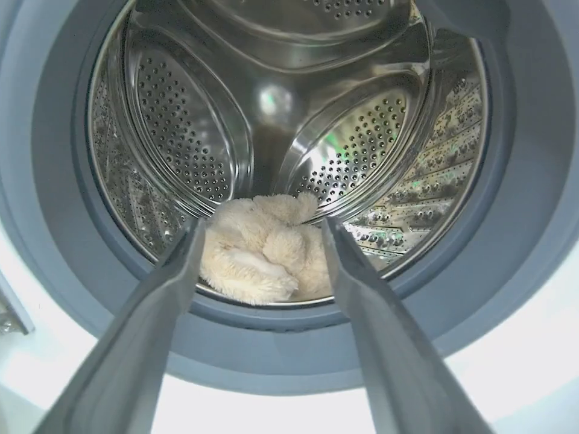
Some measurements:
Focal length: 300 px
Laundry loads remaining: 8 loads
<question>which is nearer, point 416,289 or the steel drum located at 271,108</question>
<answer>Of point 416,289 and the steel drum located at 271,108, the shallower in depth is point 416,289.</answer>
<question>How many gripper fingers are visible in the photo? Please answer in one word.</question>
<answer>Two</answer>
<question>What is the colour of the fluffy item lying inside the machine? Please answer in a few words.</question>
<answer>Cream or off-white</answer>
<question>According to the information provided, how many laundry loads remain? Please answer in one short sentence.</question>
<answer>There are 8 laundry loads remaining.</answer>
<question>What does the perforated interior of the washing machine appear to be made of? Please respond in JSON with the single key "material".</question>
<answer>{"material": "metal"}</answer>
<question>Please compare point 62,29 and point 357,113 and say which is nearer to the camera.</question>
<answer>Out of point 62,29 and point 357,113, closest to the camera is point 62,29.</answer>
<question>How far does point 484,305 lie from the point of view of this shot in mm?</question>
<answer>Judging by eye, point 484,305 is 209 millimetres from the camera.</answer>
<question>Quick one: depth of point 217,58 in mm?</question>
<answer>In camera coordinates, point 217,58 has a depth of 449 millimetres.</answer>
